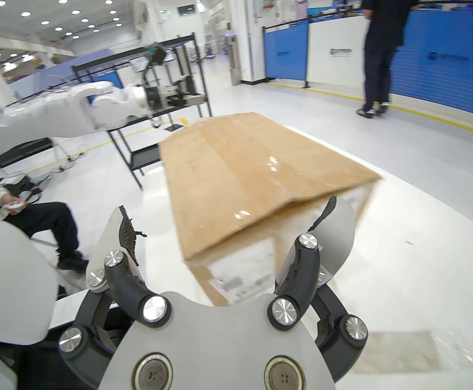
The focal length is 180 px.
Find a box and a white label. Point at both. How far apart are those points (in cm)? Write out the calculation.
Box: pixel (248, 183), depth ≈ 21.5 cm
White label: pixel (244, 275), depth ≈ 22.3 cm
Difference in the image plane ≈ 11.6 cm
Depth difference = 22.3 − 21.5 = 0.8 cm
Distance = √(difference in the image plane² + depth difference²) = √(11.6² + 0.8²) = 11.6 cm
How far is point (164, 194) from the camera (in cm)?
49.9
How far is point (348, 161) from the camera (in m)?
0.219
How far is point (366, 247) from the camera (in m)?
0.289
